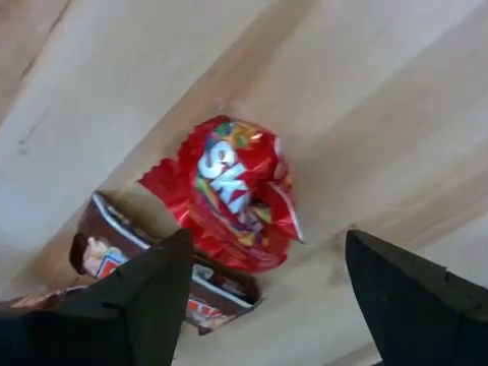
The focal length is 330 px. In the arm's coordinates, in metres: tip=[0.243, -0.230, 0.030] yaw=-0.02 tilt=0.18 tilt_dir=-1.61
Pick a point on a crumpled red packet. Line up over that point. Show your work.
Crumpled red packet: pixel (233, 193)
Spot straight below the gripper: (268, 221)
Error right in the image ≈ -0.012 m
Error up in the image ≈ 0.016 m
Image right, in the arm's axes = (cos(yaw), sin(yaw)) = (cos(-0.02), sin(-0.02)) = (1.000, -0.020)
Image up, in the arm's axes = (-sin(yaw), cos(yaw)) = (0.020, 1.000)
Move = error right × image right + error up × image up = -0.012 × (1.000, -0.020) + 0.016 × (0.020, 1.000) = (-0.012, 0.016) m
Goal = tip + move = (0.243, -0.230) + (-0.012, 0.016) = (0.231, -0.214) m
Length of the move = √((-0.012)² + 0.016²) = 0.02000 m
Lined up before the move (within 0.02 m)? 0.02000 ≥ 0.02, so no
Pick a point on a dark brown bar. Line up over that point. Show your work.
Dark brown bar: pixel (121, 238)
Spot straight below the gripper: (268, 221)
Error right in the image ≈ -0.060 m
Error up in the image ≈ -0.016 m
Image right, in the arm's axes = (cos(yaw), sin(yaw)) = (cos(-0.02), sin(-0.02)) = (1.000, -0.020)
Image up, in the arm's axes = (-sin(yaw), cos(yaw)) = (0.020, 1.000)
Move = error right × image right + error up × image up = -0.060 × (1.000, -0.020) + (-0.016) × (0.020, 1.000) = (-0.060, -0.015) m
Goal = tip + move = (0.243, -0.230) + (-0.060, -0.015) = (0.183, -0.245) m
Length of the move = √((-0.060)² + (-0.015)²) = 0.062 m
Lined up before the move (within 0.02 m)? 0.062 ≥ 0.02, so no
